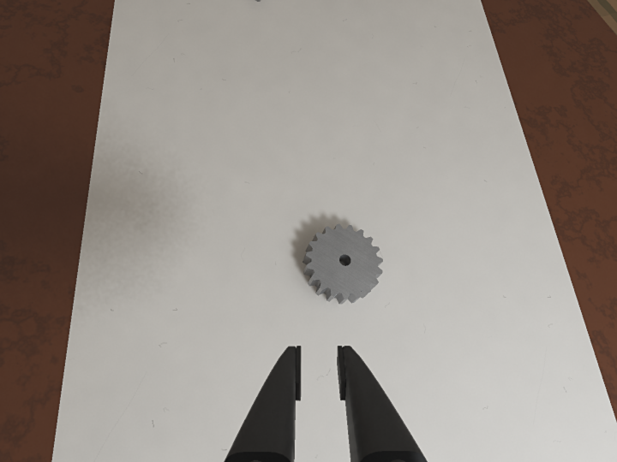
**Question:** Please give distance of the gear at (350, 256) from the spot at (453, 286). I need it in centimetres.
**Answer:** 8.0

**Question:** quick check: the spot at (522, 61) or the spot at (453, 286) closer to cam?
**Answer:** spot at (453, 286)

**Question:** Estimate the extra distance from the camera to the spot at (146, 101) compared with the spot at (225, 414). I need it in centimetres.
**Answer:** 7.3

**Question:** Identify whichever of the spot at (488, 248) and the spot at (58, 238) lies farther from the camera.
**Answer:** spot at (488, 248)

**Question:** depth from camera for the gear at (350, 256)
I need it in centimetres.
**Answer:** 28.4

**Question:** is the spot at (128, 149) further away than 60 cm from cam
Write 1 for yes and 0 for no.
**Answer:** 0

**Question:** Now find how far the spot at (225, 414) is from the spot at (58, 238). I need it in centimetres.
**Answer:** 15.0

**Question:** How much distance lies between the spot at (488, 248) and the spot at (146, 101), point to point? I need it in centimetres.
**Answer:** 27.8

